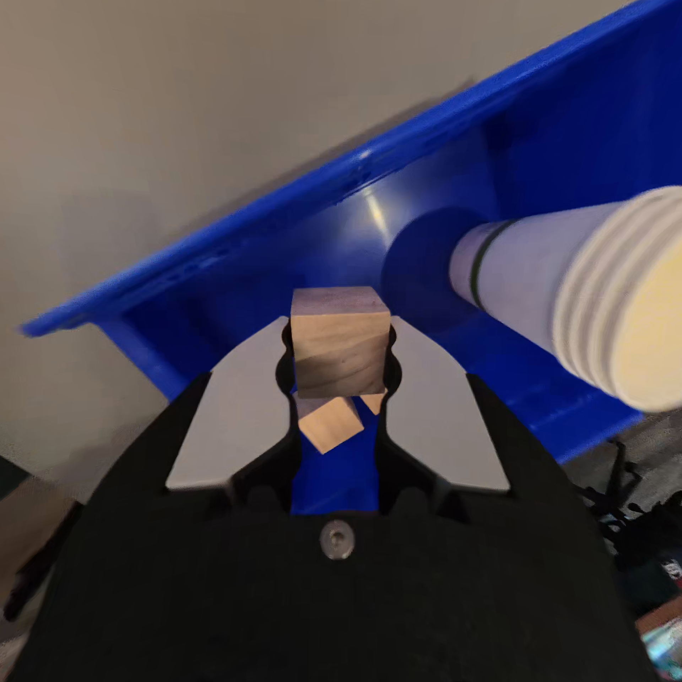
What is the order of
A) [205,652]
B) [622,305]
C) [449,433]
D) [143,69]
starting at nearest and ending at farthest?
[205,652] < [449,433] < [622,305] < [143,69]

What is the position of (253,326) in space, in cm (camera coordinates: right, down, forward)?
(-6.6, -1.1, 21.4)

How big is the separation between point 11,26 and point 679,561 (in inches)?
81.44

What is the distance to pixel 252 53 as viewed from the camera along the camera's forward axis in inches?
6.24

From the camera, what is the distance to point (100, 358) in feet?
0.656

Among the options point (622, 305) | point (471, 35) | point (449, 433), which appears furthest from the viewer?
point (471, 35)

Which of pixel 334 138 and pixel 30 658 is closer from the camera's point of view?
pixel 30 658

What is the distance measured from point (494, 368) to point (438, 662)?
0.855 ft

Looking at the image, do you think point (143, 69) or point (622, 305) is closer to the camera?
point (622, 305)

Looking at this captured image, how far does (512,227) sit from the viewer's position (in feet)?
0.584

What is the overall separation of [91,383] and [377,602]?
246 mm

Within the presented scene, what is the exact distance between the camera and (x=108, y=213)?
17.1cm

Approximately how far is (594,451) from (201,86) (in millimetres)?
2246

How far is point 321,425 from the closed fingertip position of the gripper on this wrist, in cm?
9.9

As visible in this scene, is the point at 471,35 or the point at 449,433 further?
the point at 471,35

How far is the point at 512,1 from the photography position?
0.175 metres

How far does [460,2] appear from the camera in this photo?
0.557 ft

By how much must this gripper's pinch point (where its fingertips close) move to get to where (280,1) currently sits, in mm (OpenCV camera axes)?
(-32, -172, 10)

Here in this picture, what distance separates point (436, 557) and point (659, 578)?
1761 mm

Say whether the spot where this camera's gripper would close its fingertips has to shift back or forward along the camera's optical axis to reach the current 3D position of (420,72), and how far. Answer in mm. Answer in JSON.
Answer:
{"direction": "forward", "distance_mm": 35}

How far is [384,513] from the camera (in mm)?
203

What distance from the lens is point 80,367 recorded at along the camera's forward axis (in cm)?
19.9

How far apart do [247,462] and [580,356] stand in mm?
144

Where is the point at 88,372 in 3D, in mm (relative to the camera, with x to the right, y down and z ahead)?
(-178, 22, 202)

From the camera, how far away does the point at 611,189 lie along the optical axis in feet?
0.529

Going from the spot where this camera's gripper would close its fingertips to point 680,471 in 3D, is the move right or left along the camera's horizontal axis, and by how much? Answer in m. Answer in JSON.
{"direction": "right", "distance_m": 2.294}

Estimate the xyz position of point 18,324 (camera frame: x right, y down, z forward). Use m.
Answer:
(-0.205, -0.010, 0.182)
